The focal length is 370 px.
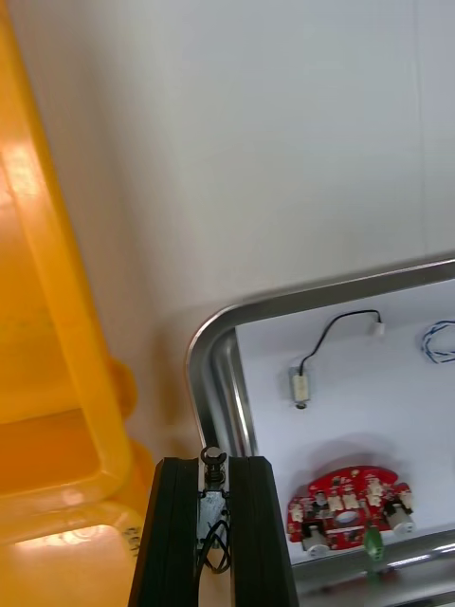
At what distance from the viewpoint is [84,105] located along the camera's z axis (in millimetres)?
204

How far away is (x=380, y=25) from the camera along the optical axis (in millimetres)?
203

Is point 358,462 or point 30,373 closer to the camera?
point 30,373

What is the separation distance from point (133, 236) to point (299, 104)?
12.2 centimetres

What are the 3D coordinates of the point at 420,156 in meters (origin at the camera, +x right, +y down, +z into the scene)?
(0.122, -0.083, 0.222)

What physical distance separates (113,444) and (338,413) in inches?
6.15

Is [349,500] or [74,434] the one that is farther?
[349,500]

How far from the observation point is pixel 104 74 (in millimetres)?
200

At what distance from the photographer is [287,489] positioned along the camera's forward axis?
27.1cm

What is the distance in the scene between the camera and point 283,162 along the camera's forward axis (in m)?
0.217

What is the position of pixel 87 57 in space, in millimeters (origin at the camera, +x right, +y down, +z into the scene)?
(-70, -127, 198)

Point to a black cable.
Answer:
(213, 555)

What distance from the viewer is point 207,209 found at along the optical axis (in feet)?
0.724

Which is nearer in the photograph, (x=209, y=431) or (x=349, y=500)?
(x=209, y=431)

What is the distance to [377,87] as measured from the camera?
211mm

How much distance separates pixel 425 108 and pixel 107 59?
0.598ft

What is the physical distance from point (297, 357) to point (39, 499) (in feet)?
0.542

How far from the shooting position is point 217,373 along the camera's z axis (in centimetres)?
23.1
